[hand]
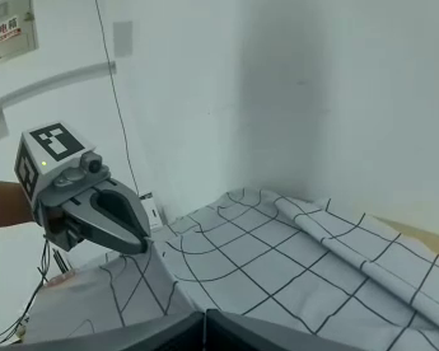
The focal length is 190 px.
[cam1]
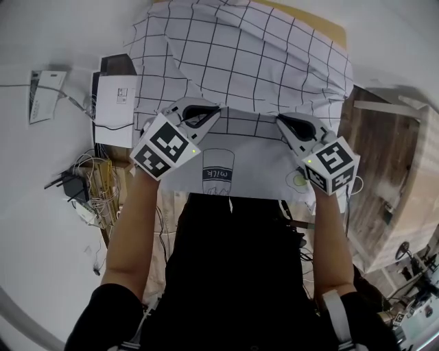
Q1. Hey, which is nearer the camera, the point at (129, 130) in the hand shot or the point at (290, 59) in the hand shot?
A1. point at (290, 59) in the hand shot

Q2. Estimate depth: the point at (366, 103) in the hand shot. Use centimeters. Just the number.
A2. 28

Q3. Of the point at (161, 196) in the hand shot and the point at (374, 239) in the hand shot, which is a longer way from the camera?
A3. point at (161, 196) in the hand shot

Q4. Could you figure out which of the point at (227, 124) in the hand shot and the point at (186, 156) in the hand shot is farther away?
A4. point at (186, 156) in the hand shot

